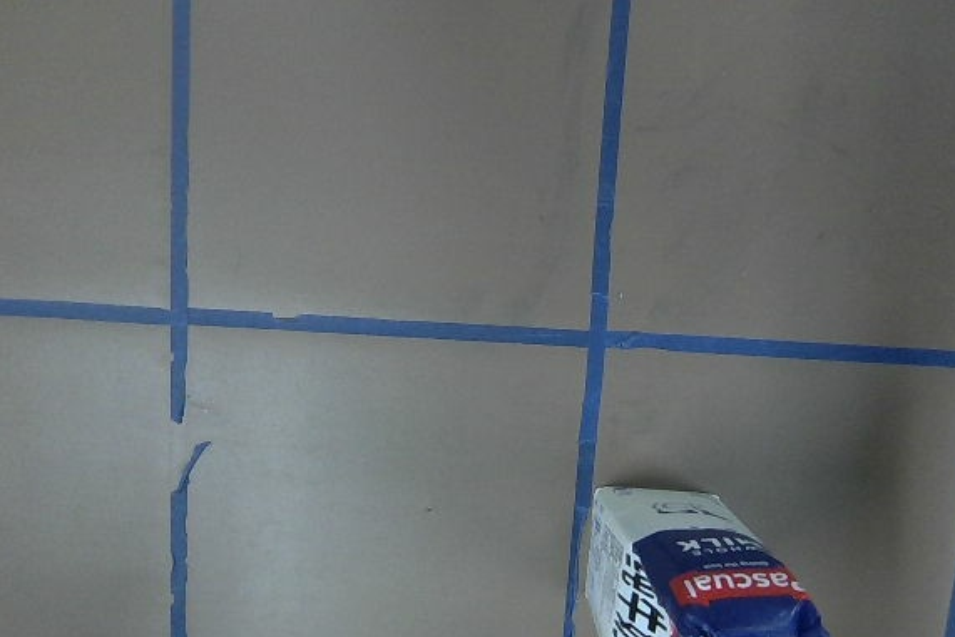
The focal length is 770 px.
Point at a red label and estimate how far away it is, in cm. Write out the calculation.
Location: (701, 587)
Edge pixels: (671, 589), (796, 583)
Span in pixels = √((796 - 671)² + (589 - 583)²) = 125 px
Physical span ≈ 4.9 cm
Distance = focal length · physical span / span in pixels = 770 · 4.9 / 125 = 30.2 cm
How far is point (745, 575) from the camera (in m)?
0.312
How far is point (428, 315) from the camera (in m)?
0.453
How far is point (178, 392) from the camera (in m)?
0.459
